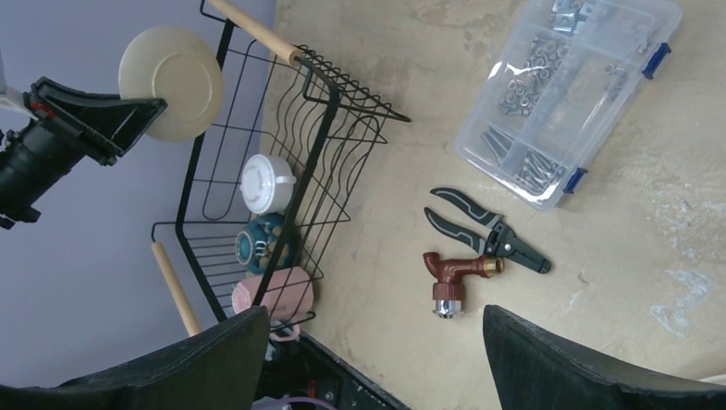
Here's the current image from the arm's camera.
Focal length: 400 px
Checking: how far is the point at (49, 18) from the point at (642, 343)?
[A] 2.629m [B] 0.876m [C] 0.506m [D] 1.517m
B
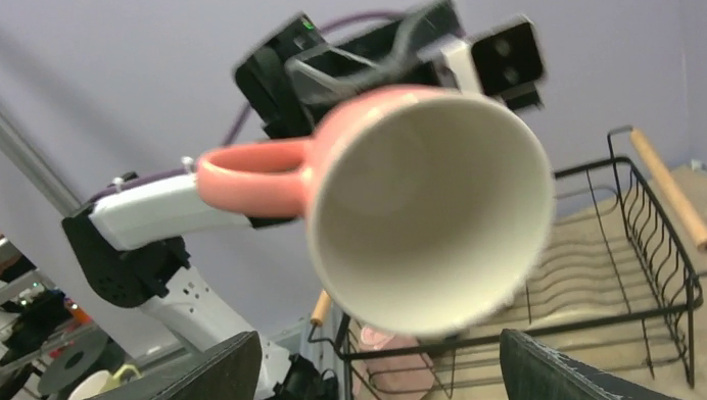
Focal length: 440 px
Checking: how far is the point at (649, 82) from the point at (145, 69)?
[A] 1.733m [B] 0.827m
B
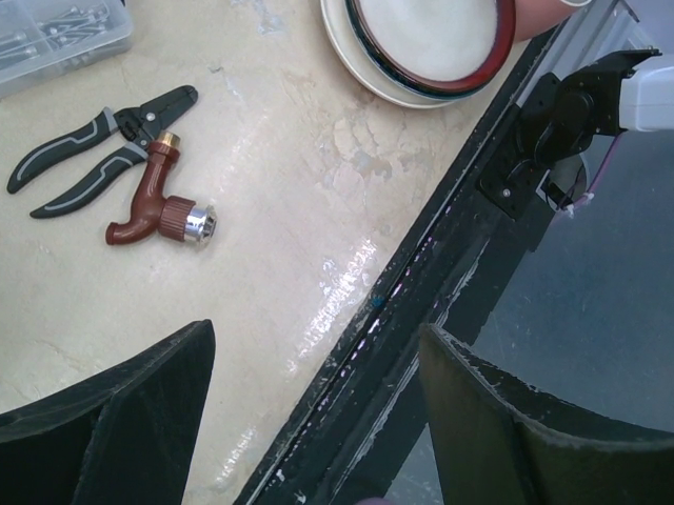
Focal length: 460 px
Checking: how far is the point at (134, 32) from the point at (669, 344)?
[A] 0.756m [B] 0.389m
A
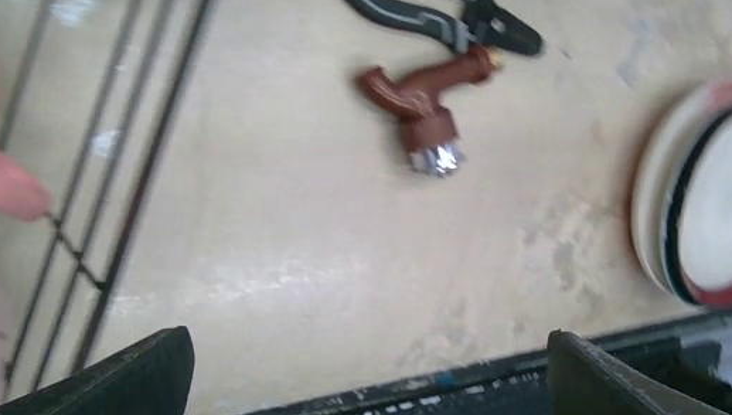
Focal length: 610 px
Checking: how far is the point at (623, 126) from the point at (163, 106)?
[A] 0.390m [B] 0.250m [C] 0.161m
A
